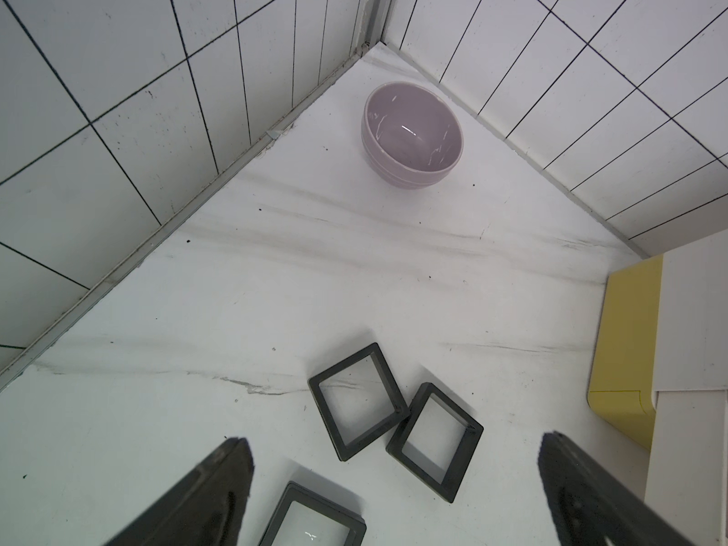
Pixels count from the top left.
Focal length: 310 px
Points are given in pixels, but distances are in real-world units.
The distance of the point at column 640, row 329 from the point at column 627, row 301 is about 5 cm.
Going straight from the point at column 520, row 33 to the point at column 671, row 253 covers 32 cm.
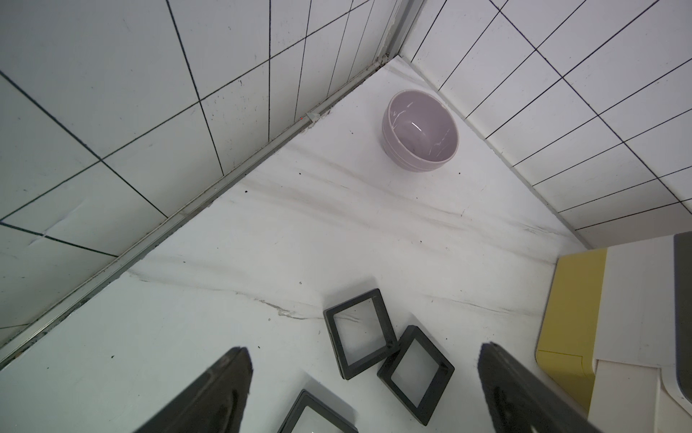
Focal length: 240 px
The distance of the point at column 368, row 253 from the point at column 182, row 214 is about 23 cm.
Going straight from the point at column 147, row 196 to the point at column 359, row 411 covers 30 cm.
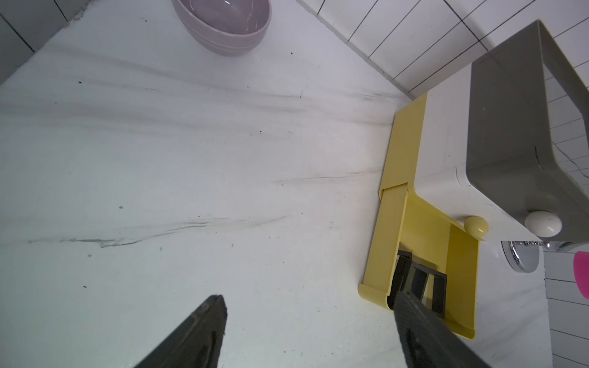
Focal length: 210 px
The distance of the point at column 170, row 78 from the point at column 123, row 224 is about 17 cm.
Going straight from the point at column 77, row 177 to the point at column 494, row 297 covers 75 cm.
